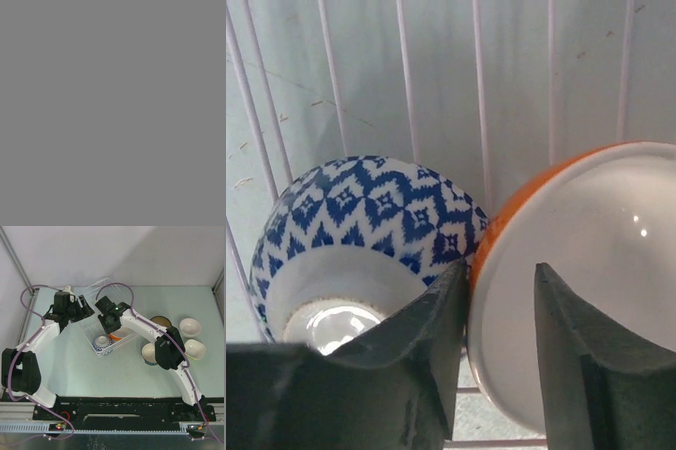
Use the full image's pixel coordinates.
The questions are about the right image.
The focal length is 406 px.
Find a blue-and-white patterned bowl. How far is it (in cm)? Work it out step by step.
Pixel: (376, 211)
Endpoints: (252, 308), (446, 178)
Size in the image = √((446 - 252)² + (308 - 178)²) = 234 px
Physical size ≈ 9.6 cm
Distance = focal length × physical size / size in the image = 406 × 9.6 / 234 = 16.7 cm
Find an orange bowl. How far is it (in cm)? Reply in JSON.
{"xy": [628, 254], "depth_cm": 17.5}
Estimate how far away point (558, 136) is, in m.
0.20
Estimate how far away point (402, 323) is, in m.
0.09
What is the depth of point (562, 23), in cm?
18.3
